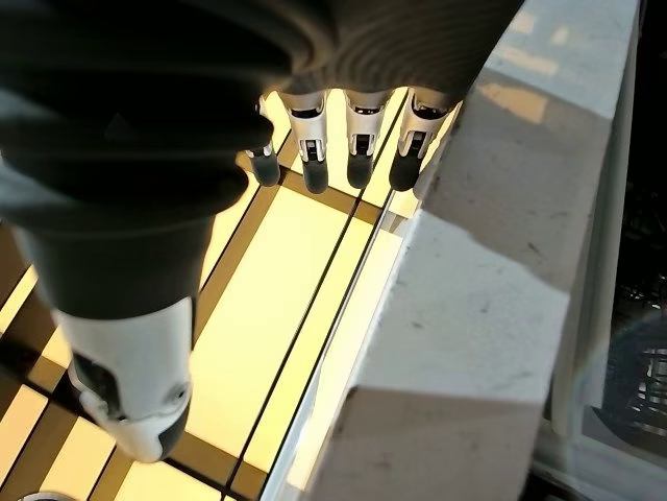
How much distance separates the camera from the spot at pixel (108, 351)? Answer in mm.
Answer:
63 millimeters
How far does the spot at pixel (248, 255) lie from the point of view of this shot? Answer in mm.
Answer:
649 millimeters
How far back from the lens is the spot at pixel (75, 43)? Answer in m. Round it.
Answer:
0.03 meters
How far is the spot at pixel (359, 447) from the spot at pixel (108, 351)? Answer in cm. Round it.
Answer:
5 centimeters
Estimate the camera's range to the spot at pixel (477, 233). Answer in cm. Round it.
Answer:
9 centimeters
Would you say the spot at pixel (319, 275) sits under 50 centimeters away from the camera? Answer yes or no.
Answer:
No
